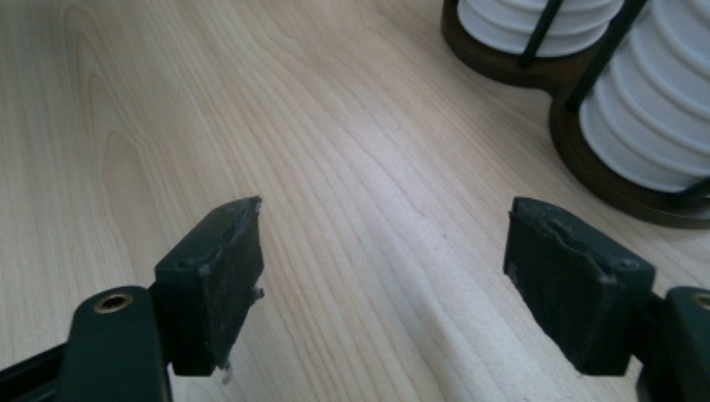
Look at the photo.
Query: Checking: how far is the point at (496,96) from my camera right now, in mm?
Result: 212 millimeters
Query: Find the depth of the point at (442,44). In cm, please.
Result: 23.5 centimeters
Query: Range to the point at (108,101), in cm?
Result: 23.4 centimeters
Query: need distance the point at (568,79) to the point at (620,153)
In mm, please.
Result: 57 millimeters
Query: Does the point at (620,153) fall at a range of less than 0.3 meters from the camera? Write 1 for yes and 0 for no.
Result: 1
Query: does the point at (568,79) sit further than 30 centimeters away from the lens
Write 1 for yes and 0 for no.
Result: 0
